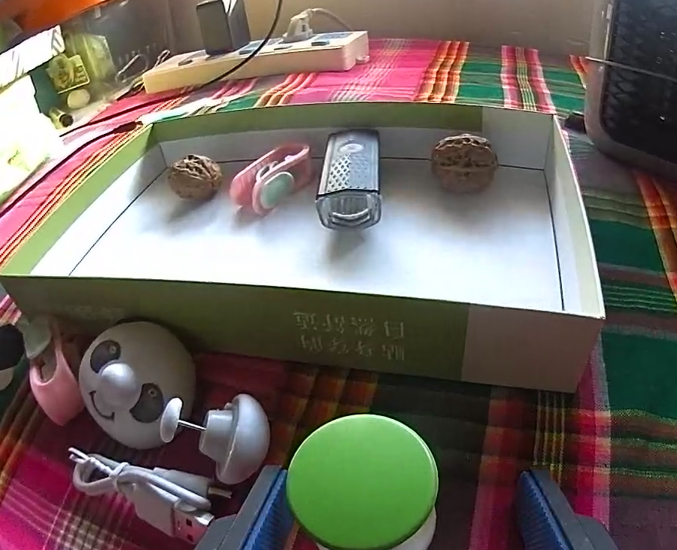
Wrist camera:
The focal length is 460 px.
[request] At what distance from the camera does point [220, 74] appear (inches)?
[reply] About 17.8 in
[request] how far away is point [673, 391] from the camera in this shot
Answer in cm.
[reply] About 12.2 cm
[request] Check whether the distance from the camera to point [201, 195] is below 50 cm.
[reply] Yes
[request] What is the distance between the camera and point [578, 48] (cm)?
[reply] About 47.5 cm
